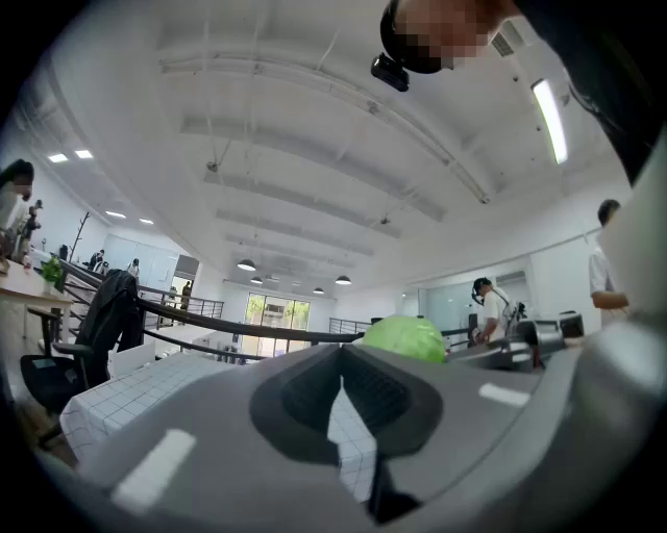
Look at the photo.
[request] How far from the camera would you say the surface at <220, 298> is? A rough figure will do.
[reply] ~534 cm
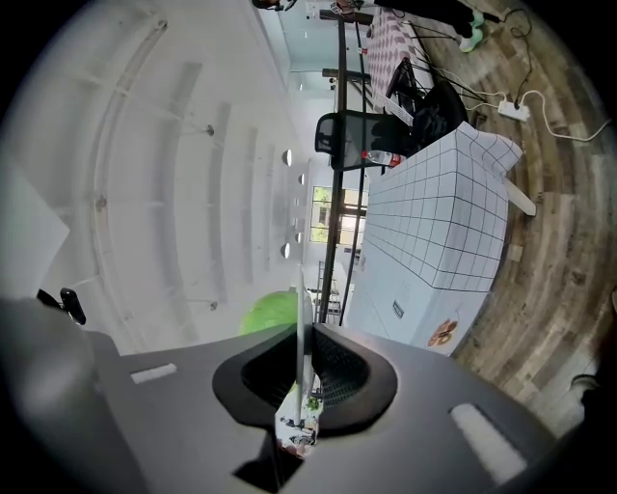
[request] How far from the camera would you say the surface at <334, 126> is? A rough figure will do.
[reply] ~87 cm
